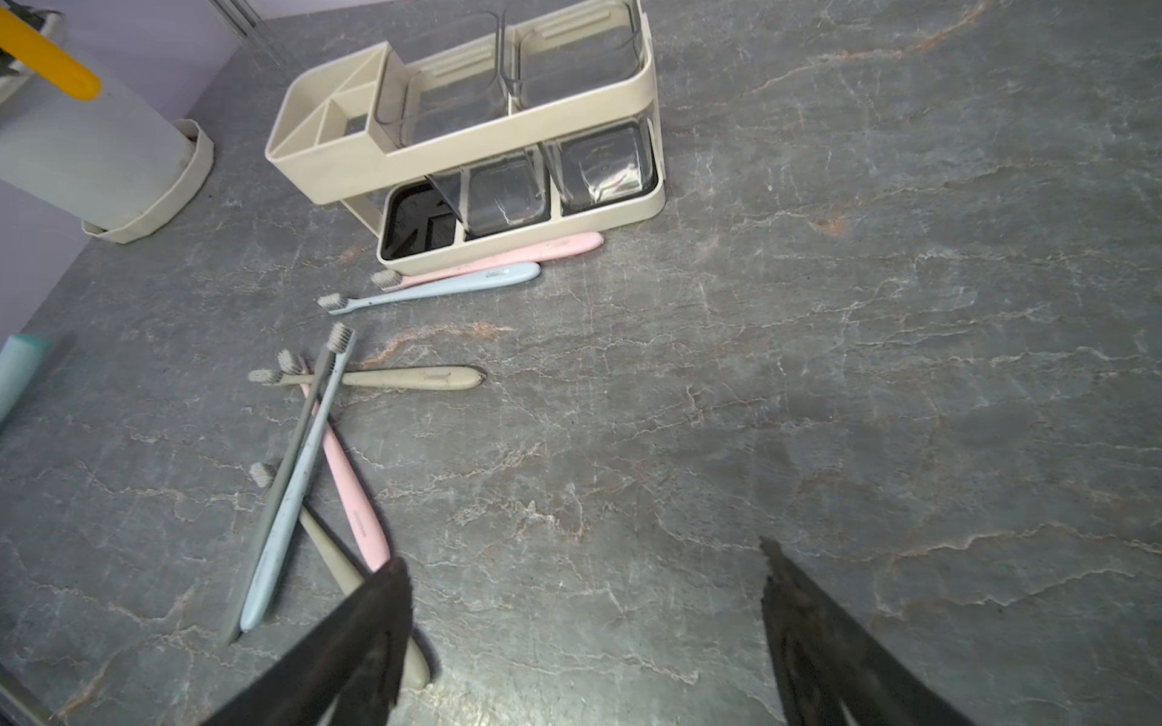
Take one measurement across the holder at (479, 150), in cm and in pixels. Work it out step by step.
Real span ≈ 22.1 cm
Edge pixels: (290, 181), (658, 93)
Span in pixels = sqrt((658 - 290)^2 + (181 - 93)^2) = 378 px
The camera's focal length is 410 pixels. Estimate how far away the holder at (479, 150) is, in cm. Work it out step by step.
Distance from the camera = focal length * real span / span in pixels = 410 * 22.1 / 378 = 24.0 cm
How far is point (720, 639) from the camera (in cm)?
19.4
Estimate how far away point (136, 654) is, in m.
0.27
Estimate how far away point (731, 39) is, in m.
0.35
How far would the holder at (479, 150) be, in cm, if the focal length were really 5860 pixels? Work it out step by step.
Distance from the camera = focal length * real span / span in pixels = 5860 * 22.1 / 378 = 342.6 cm
